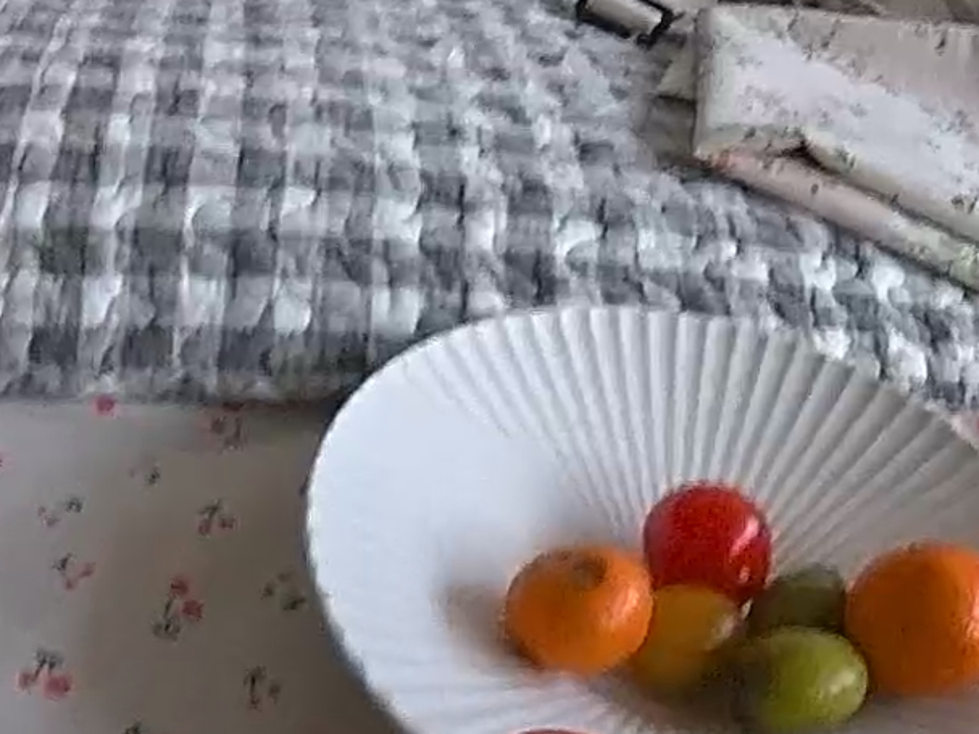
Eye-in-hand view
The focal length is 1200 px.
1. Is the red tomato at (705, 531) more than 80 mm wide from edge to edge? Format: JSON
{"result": false}
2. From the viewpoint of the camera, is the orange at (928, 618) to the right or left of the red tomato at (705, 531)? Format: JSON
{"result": "right"}
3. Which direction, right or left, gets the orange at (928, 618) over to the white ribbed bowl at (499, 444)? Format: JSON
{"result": "left"}
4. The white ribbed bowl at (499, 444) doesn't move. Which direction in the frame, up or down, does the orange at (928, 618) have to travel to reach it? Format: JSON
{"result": "up"}
